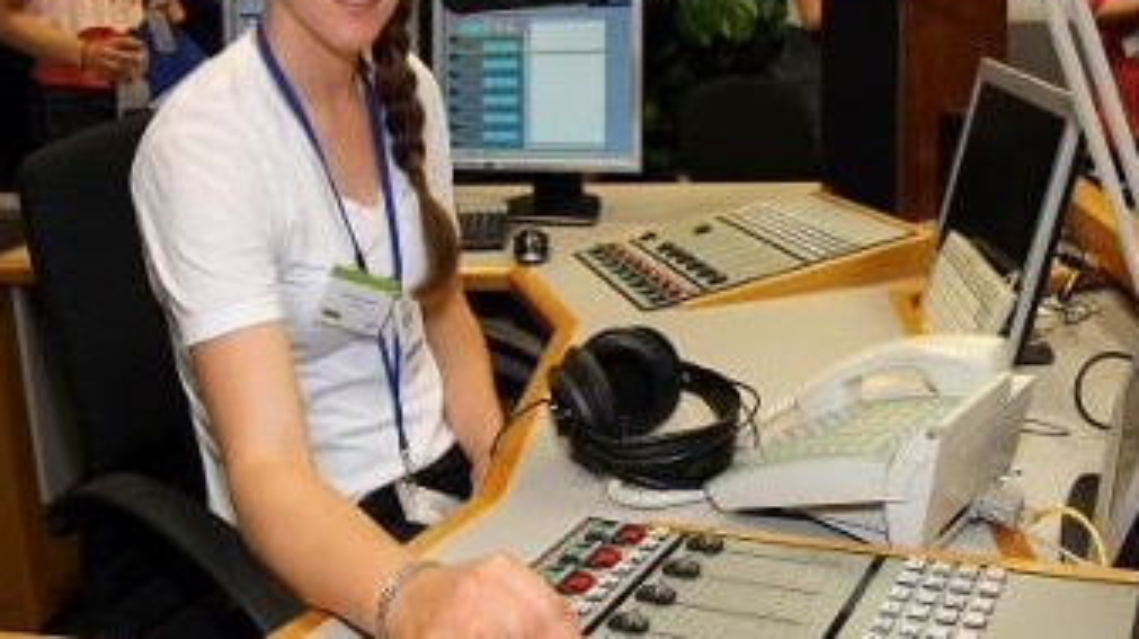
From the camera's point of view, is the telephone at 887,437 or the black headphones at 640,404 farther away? the black headphones
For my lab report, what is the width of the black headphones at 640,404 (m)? approx. 0.163 m
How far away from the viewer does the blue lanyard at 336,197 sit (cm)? approx. 181.8 cm
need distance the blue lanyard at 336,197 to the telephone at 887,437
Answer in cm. approx. 55.2 cm
